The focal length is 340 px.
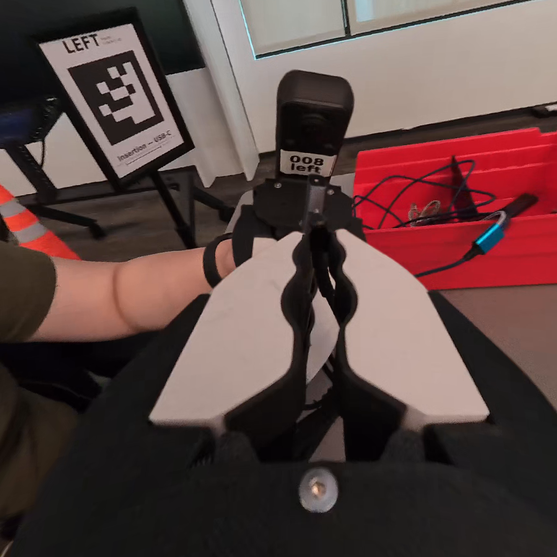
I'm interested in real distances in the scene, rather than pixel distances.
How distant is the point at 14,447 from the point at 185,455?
0.45m

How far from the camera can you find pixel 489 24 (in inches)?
80.72

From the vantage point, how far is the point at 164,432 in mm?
68

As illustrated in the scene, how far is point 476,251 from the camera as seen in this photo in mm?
270

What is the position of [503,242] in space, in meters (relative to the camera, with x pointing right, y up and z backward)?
(0.223, 0.037, -0.304)

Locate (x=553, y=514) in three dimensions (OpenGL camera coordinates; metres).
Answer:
(0.042, -0.035, -0.048)

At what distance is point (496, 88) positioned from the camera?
89.53 inches

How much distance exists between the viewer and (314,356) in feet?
0.61

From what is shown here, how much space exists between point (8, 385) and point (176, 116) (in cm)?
68.5

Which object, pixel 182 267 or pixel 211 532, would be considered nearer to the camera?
pixel 211 532

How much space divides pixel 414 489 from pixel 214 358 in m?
0.05

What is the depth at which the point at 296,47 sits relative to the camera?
2387mm

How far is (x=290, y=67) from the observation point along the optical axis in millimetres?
2438

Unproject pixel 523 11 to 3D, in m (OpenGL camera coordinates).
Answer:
(1.672, 1.832, -1.966)

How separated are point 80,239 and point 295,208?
2619 mm

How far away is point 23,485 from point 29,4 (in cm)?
149.7

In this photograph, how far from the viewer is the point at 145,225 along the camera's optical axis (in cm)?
242.5

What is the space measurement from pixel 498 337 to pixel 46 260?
19.34 inches

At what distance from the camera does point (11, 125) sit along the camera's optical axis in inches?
56.64
